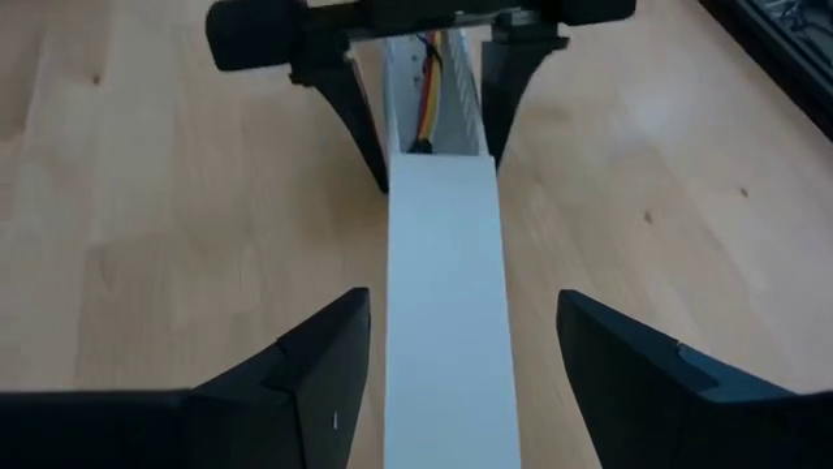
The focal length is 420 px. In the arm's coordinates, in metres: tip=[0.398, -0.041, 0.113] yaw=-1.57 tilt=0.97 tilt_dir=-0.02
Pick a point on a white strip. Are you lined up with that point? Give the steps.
White strip: at (449, 399)
Where the gripper would land if it went straight down: (440, 384)
Offset right in the picture ≈ 0.003 m
Offset up in the picture ≈ -0.006 m
Picture right, in the arm's axes = (cos(yaw), sin(yaw)) = (cos(-1.57), sin(-1.57)) = (0.001, -1.000)
Picture up, in the arm's axes = (-sin(yaw), cos(yaw)) = (1.000, 0.001)
Move = offset right · picture right + offset up · picture up = 0.003 · (0.001, -1.000) + (-0.006) · (1.000, 0.001) = (-0.006, -0.003) m
Goal = tip + move = (0.398, -0.041) + (-0.006, -0.003) = (0.392, -0.044) m
Distance to move = √((-0.006)² + (-0.003)²) = 0.007 m
Lined up (within 0.02 m)? 0.007 < 0.02, so yes
